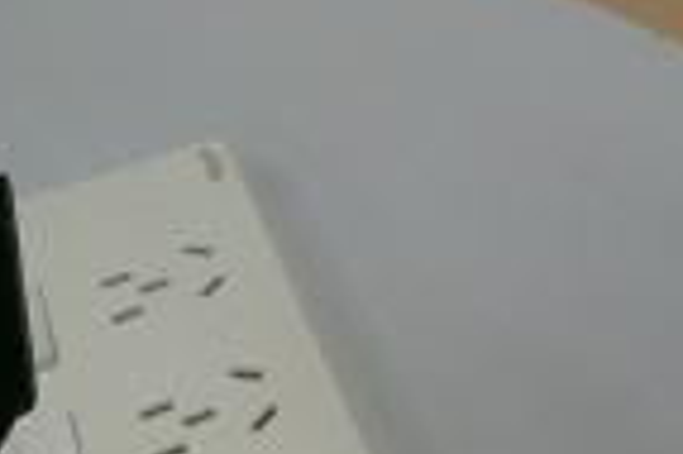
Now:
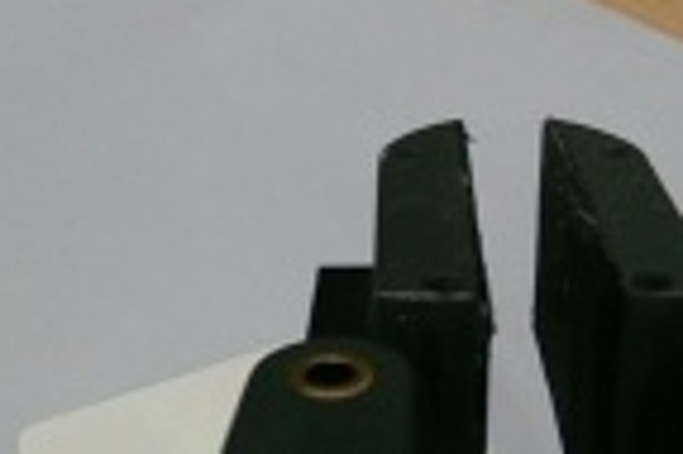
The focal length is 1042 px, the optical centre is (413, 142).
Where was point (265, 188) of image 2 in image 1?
[142, 77]
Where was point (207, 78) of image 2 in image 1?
[105, 0]
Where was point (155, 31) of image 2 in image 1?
out of view
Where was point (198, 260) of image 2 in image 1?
[88, 128]
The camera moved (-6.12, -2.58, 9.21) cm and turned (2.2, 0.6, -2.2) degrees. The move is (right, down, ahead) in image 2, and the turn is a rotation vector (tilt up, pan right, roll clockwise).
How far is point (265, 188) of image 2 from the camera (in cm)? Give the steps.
Match in image 1: (142, 77)
Lens distortion: small
Corrected for the turn = (142, 77) rotated by (-2.2, -0.6, 2.2) degrees = (133, 106)
Disparity in x = 133 - 265 = -132 px
Pixels from centre = 133 - 413 = -280 px
Depth = (focal length * move right - pixels from centre * move ahead) / disparity = (1042 * (-6.12) - (-280) * 9.21) / (-132) = (-6377.04 - (-2578.8)) / (-132) = -3798.24 / (-132) = 28.8 cm
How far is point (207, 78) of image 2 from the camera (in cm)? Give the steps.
Match in image 1: (105, 0)
Lens distortion: small
Corrected for the turn = (105, 0) rotated by (-2.2, -0.6, 2.2) degrees = (99, 28)
Disparity in x = 99 - 207 = -108 px
Pixels from centre = 99 - 413 = -314 px
Depth = (focal length * move right - pixels from centre * move ahead) / disparity = (1042 * (-6.12) - (-314) * 9.21) / (-108) = (-6377.04 - (-2891.94)) / (-108) = -3485.1 / (-108) = 32.3 cm
